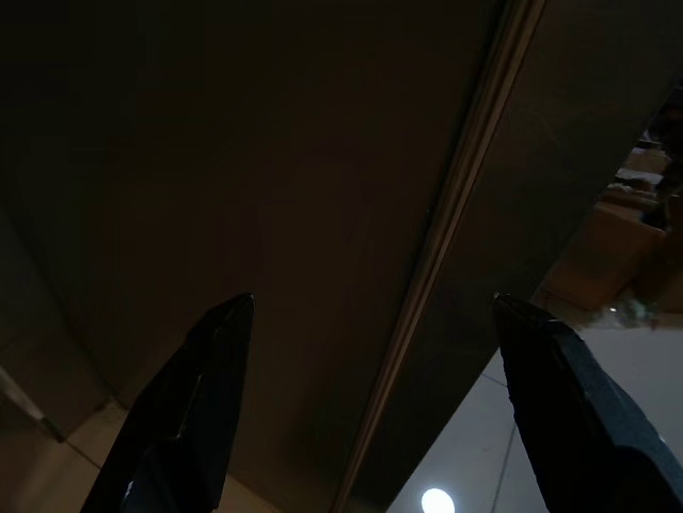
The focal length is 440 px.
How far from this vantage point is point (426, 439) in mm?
371

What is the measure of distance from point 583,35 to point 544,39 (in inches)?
0.51

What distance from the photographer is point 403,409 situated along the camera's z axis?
0.359 metres

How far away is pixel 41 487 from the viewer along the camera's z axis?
80.5 cm

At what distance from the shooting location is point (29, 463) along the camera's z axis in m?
0.820

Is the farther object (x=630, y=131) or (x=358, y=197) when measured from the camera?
(x=358, y=197)

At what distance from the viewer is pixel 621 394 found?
7.1 cm

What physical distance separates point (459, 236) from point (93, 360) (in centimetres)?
80.8

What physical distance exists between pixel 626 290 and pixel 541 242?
104.7cm

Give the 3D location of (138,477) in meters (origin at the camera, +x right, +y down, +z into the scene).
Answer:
(-0.029, 0.031, 0.061)

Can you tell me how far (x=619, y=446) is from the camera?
0.064 meters

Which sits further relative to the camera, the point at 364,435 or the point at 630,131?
the point at 364,435

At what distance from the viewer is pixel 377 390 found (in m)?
0.357

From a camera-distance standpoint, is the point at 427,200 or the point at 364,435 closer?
the point at 427,200

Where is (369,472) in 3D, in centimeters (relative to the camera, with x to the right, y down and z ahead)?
(2.6, 23.4, 46.7)

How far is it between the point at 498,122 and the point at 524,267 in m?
0.080

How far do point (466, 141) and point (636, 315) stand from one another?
1.090 metres

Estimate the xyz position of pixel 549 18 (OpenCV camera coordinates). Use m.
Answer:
(0.075, -0.087, 0.160)

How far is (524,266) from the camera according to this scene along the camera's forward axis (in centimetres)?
22.8

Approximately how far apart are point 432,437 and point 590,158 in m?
0.266

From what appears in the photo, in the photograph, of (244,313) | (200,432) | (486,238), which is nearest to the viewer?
(200,432)

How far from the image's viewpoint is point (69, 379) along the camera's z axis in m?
0.817

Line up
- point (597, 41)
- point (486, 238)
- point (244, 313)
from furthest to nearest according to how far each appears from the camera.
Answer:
point (486, 238) > point (597, 41) > point (244, 313)
